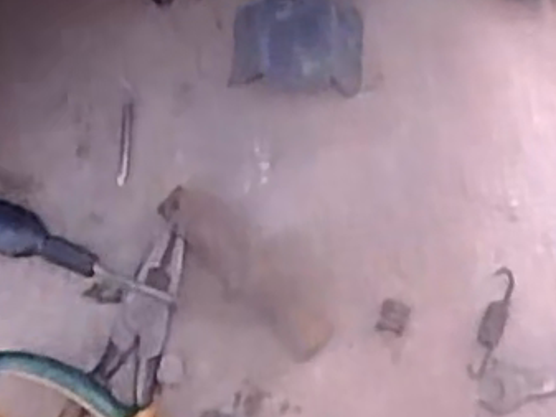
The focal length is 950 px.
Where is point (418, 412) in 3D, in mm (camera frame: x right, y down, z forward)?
(81, 118, 568)

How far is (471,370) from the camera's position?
573 millimetres

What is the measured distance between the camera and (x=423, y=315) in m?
0.58

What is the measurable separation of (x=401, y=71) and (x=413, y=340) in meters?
0.17

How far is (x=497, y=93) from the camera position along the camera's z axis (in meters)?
0.61

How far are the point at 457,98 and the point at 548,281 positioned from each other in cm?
12.6

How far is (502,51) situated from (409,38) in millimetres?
60

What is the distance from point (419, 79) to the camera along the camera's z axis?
0.61 meters

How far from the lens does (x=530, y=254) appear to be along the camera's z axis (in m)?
0.59

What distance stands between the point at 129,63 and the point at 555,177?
279 millimetres

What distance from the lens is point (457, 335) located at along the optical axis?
57.6 centimetres

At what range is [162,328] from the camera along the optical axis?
56.6 cm

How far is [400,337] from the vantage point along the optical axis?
57.4cm

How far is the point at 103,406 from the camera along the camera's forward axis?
0.54 meters

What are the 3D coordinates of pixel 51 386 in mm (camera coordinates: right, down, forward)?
(-128, 100, 544)

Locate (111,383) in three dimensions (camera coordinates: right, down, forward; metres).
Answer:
(-0.098, 0.102, 0.562)

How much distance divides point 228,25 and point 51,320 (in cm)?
21.8

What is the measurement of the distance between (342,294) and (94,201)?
0.16 m
